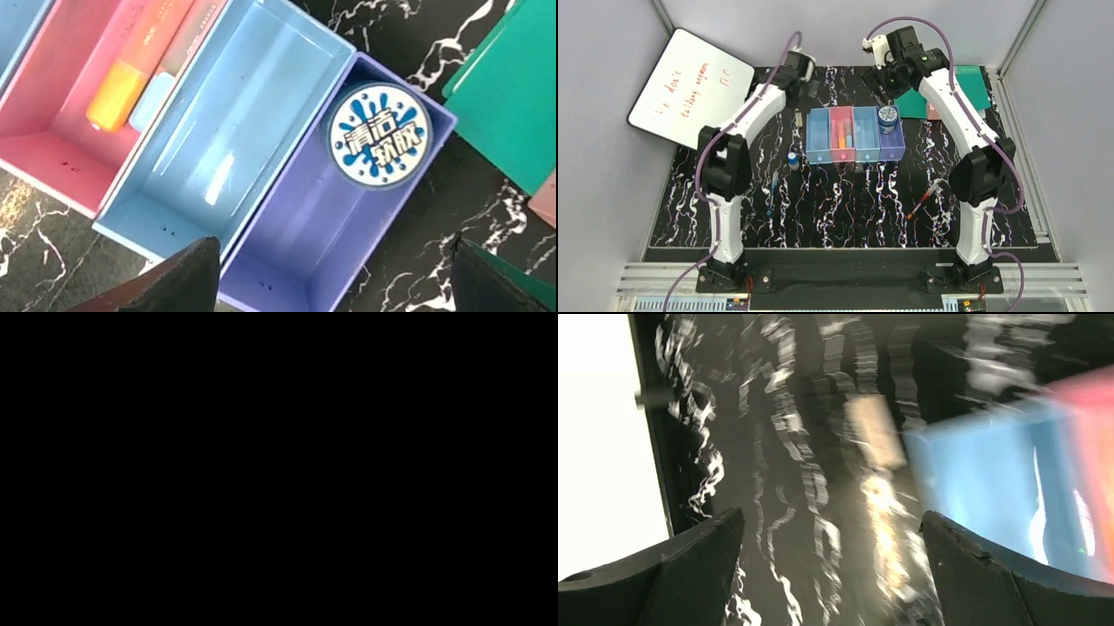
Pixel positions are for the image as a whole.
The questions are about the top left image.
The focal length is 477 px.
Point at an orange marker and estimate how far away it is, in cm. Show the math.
Location: (139, 48)
Edge pixels: (128, 39), (161, 57)
Apparent size = sqrt((161 - 128)^2 + (57 - 39)^2) = 38 px
Actual size ≈ 2.4 cm
Depth = focal length * actual size / apparent size = 477 * 2.4 / 38 = 30.1 cm
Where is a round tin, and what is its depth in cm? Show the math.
Location: (375, 136)
Edge pixels: (358, 183), (399, 88)
Apparent size = sqrt((399 - 358)^2 + (183 - 88)^2) = 103 px
Actual size ≈ 6.0 cm
Depth = focal length * actual size / apparent size = 477 * 6.0 / 103 = 27.8 cm
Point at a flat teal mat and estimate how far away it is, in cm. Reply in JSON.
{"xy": [551, 133], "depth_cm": 36.7}
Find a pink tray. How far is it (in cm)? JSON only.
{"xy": [54, 96], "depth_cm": 30.5}
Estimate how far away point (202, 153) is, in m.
0.339
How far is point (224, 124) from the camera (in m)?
0.337
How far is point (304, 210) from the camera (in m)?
0.359
